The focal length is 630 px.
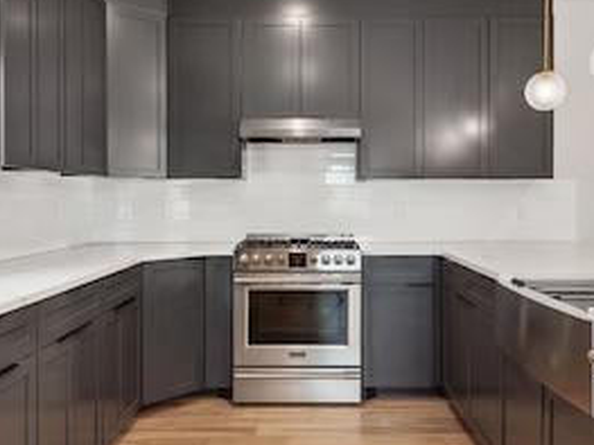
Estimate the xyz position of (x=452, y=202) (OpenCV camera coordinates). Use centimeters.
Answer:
(108, -14, 429)

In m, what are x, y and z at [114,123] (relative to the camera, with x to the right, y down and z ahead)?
(-1.07, -0.59, 3.75)

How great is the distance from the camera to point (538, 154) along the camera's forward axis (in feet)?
13.2

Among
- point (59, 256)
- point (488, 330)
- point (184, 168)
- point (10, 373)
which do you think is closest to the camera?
point (10, 373)

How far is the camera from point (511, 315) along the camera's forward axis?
239cm

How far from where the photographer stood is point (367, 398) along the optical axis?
383 cm

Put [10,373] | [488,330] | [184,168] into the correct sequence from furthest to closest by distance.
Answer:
[184,168], [488,330], [10,373]

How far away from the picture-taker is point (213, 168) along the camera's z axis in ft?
13.3

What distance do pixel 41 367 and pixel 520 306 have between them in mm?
1726

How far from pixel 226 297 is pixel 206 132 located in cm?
107

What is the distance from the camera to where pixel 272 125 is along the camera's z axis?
393 centimetres

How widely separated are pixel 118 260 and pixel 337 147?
5.79ft

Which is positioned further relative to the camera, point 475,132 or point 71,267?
point 475,132

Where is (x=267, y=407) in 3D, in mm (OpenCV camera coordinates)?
(-165, 1077, 3693)

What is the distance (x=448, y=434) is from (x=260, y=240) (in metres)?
1.52

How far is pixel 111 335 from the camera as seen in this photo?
119 inches

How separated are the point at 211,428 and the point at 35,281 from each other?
144 cm

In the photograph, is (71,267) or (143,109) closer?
(71,267)

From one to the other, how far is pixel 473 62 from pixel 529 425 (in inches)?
98.1

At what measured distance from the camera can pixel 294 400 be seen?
12.2 ft

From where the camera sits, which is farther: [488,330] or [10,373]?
[488,330]

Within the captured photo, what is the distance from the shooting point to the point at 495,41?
397cm

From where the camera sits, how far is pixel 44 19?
290cm
